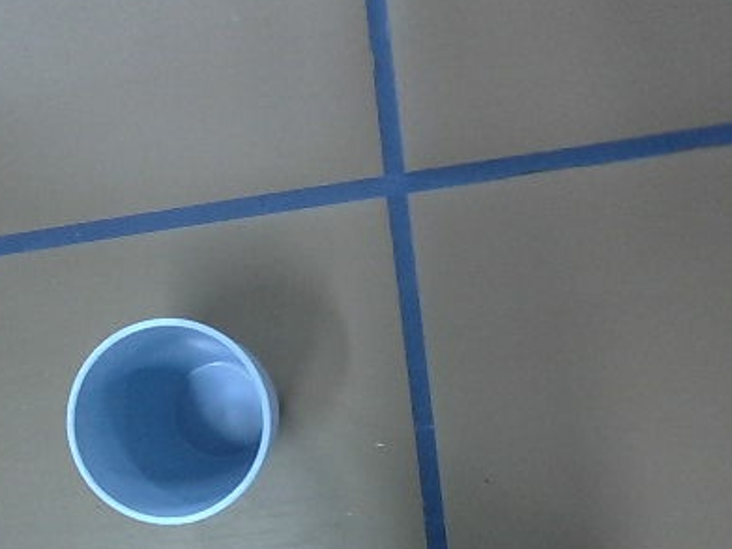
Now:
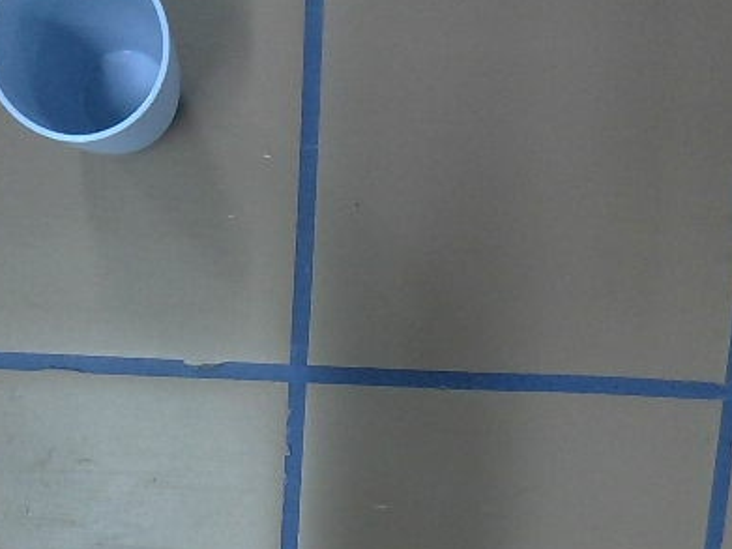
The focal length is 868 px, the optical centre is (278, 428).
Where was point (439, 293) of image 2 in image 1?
out of view
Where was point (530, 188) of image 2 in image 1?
[676, 433]
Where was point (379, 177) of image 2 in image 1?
[503, 447]
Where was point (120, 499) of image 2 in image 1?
out of view
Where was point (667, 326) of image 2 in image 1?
out of view
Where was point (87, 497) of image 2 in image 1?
out of view
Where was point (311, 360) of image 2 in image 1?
out of view
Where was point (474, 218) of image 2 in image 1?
[618, 475]
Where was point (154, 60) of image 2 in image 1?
[242, 367]
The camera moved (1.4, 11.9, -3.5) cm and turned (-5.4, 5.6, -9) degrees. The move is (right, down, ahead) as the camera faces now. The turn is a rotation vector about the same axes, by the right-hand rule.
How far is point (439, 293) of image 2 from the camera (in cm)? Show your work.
Same point in image 1: out of view, so can't triangulate
Estimated depth: about 47.4 cm
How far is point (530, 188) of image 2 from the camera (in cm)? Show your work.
Same point in image 1: (676, 433)
Lens distortion: small
Corrected for the turn = (676, 433) rotated by (5.4, -5.6, 9) degrees = (579, 406)
Disparity in y = 406 - 188 = 218 px
Pixels from centre = 406 - 428 = -22 px
Depth = (focal length * move down - pixels from centre * move ahead) / disparity = (868 * 11.9 - (-22) * (-3.5)) / 218 = (10329.2 - 77) / 218 = 10252.2 / 218 = 47.0 cm
